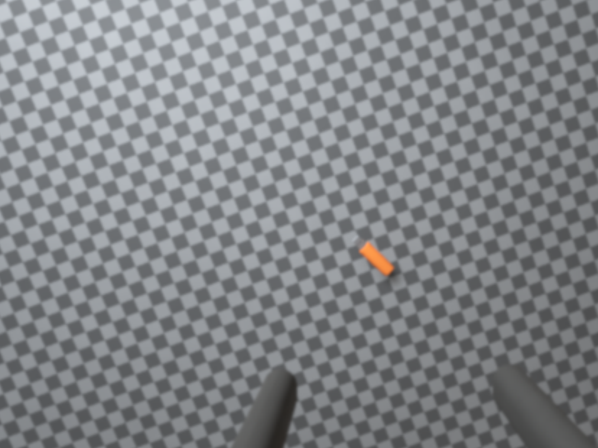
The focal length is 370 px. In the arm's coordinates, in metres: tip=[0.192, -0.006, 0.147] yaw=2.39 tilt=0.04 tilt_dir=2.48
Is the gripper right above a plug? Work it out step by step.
Plug: pixel (373, 256)
Going straight down, the gripper lands at: (360, 268)
Error right in the picture ~ 0.012 m
Error up in the picture ~ 0.013 m
Picture right, in the arm's axes = (cos(yaw), sin(yaw)) = (cos(2.39), sin(2.39)) = (-0.731, 0.683)
Picture up, in the arm's axes = (-sin(yaw), cos(yaw)) = (-0.683, -0.731)
Move = error right * picture right + error up * picture up = 0.012 * (-0.731, 0.683) + 0.013 * (-0.683, -0.731) = (-0.018, -0.001) m
New position = tip + move = (0.192, -0.006) + (-0.018, -0.001) = (0.174, -0.007) m
Length of the move = sqrt((-0.018)**2 + (-0.001)**2) = 0.018 m
Lined up (within 0.02 m)? 0.018 < 0.02, so yes
